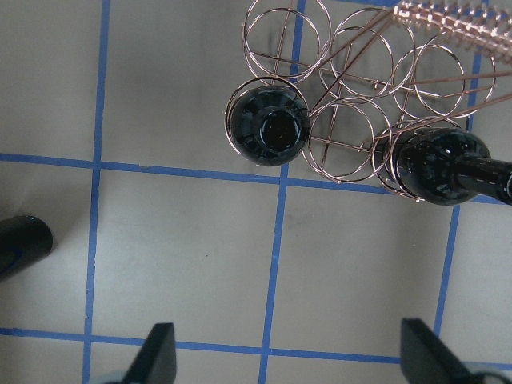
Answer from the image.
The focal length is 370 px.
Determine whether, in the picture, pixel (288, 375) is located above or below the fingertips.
Below.
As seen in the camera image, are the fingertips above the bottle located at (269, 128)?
No.
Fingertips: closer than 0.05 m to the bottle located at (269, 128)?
No.
